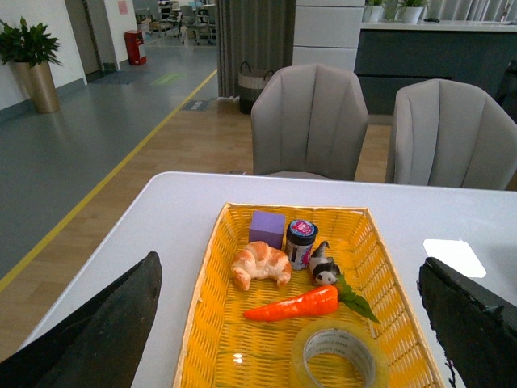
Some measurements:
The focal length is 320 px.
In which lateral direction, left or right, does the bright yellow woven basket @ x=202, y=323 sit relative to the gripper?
left
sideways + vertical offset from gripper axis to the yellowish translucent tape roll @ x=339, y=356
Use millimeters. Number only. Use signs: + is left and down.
[-100, 325]
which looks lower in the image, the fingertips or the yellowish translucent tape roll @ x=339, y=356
The yellowish translucent tape roll @ x=339, y=356
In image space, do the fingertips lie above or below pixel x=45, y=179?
Below
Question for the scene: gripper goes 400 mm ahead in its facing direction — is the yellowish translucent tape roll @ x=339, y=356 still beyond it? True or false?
False
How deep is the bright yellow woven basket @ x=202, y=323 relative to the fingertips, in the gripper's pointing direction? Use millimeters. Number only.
197
